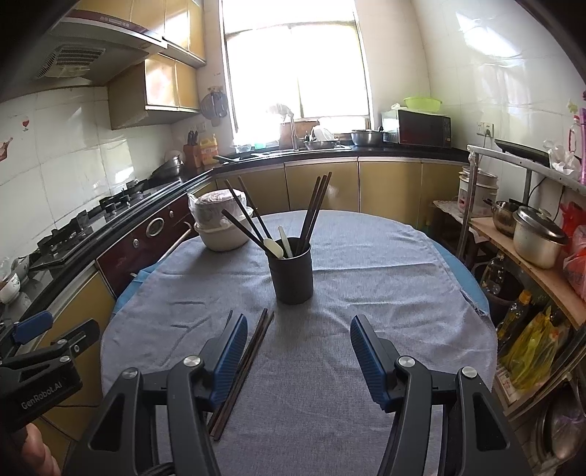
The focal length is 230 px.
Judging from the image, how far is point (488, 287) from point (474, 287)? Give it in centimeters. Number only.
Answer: 52.1
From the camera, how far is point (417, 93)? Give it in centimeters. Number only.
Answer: 130.6
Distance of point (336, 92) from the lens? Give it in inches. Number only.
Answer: 56.6
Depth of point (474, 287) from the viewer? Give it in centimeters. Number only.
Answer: 36.6
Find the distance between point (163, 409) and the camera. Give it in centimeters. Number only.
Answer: 23.3
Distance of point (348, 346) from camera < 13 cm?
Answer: No.
